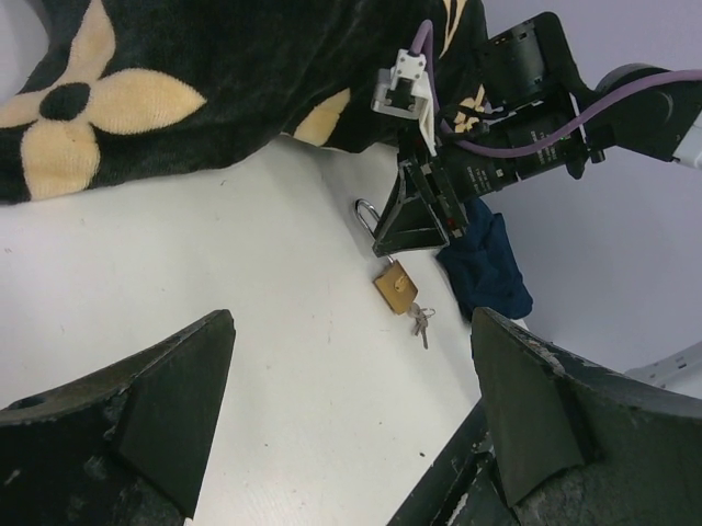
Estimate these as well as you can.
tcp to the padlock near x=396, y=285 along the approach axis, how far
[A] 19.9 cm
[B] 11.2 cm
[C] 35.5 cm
[A] 19.9 cm
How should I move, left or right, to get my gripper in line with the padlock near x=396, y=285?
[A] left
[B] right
[B] right
